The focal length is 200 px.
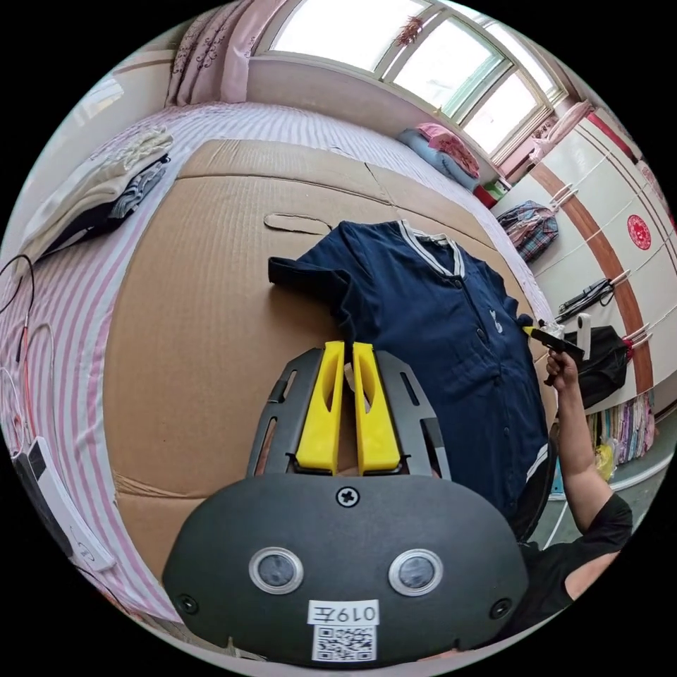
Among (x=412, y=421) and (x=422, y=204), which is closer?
(x=412, y=421)

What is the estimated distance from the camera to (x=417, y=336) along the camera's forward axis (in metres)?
0.266

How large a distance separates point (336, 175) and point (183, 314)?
1.488ft

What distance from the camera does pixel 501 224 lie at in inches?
55.50

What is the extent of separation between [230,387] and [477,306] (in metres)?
0.456

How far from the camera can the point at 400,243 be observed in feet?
1.112

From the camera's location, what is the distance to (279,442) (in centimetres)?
6.6

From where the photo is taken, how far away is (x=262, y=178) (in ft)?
0.932

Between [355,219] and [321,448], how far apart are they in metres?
0.378

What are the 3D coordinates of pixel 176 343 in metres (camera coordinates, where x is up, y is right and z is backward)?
(0.000, -0.162, -0.154)

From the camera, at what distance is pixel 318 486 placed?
0.049 meters

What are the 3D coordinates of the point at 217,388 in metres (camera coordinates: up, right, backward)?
(-0.042, -0.114, -0.158)

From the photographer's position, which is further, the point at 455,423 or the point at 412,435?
the point at 455,423

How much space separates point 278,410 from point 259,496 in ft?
0.124

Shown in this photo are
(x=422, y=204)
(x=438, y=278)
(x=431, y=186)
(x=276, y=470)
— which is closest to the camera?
(x=276, y=470)

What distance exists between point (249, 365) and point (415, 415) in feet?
0.512

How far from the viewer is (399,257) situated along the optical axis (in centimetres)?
32.0

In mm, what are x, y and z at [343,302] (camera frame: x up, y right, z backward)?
(43, 2, -212)

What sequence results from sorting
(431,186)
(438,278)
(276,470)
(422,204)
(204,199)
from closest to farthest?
(276,470) < (204,199) < (438,278) < (422,204) < (431,186)

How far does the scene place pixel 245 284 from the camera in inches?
8.05

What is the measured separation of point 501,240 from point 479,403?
1.172m

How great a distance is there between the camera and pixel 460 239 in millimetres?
511
